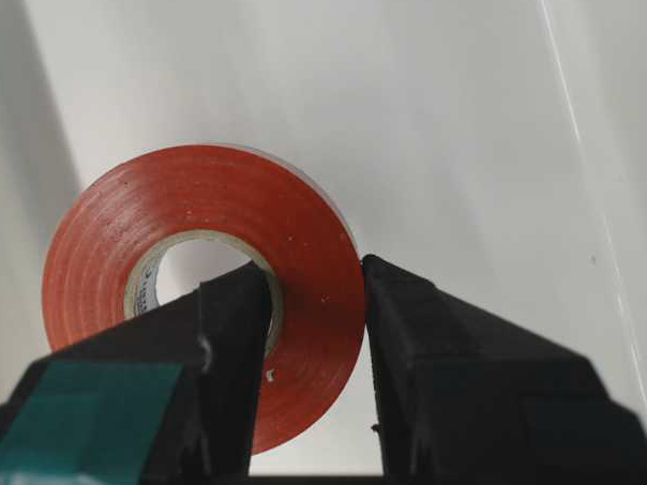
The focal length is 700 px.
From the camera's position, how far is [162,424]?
0.078 m

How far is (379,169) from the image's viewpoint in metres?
0.223

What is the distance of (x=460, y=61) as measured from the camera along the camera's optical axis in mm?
227

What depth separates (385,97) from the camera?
223 millimetres

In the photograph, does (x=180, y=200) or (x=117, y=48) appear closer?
(x=180, y=200)

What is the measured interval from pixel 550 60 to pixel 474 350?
0.165m

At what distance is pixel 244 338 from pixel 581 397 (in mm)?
58

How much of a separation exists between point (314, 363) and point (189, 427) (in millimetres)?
64

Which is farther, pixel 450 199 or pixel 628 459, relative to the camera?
pixel 450 199

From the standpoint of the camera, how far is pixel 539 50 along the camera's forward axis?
230mm

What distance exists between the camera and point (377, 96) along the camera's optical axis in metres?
0.223

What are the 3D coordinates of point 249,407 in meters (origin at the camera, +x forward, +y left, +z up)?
(0.129, 0.014, -0.031)

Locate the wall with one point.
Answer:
(437, 124)

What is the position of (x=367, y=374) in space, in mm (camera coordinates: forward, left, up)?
(223, -14, -42)

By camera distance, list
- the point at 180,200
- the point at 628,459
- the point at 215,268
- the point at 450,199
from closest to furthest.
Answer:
the point at 628,459, the point at 180,200, the point at 215,268, the point at 450,199

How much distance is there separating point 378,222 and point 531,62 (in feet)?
0.242

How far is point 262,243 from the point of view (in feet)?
0.466

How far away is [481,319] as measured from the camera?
0.107 m
